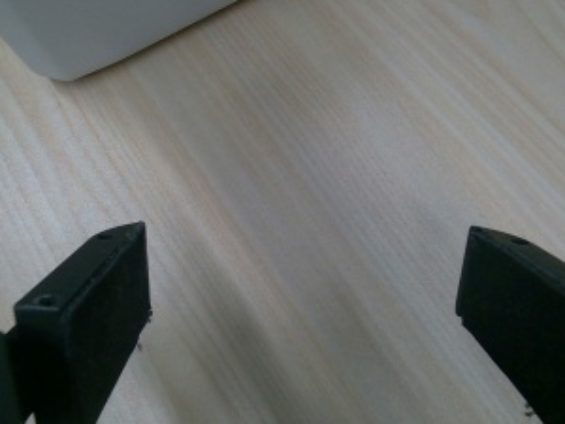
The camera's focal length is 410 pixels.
**Question:** Which sits closer to the camera, the spot at pixel <102, 112> or the spot at pixel <545, 63>, in this frame?
**Answer:** the spot at pixel <102, 112>

**Question:** Please report the distance between the lens and the box @ <98, 27>. Give it in millimetres.
**Answer:** around 124 mm

**Question:** Say how far the spot at pixel <102, 112> is from the spot at pixel <266, 16>. Give it in millimetres.
**Answer:** around 73 mm

**Question:** Depth to the spot at pixel <221, 32>, please. Give it in millimetres.
**Answer:** around 156 mm

**Question:** In this image, which is closer: the spot at pixel <238, 268> or the spot at pixel <266, 16>?
**Answer:** the spot at pixel <238, 268>

**Question:** Depth reading at the spot at pixel <268, 185> (millimetres)?
**Answer:** around 142 mm

**Question:** So is the spot at pixel <400, 345> further from the camera than 270 mm, would you say? Write 1 for yes and 0 for no.
**Answer:** 0

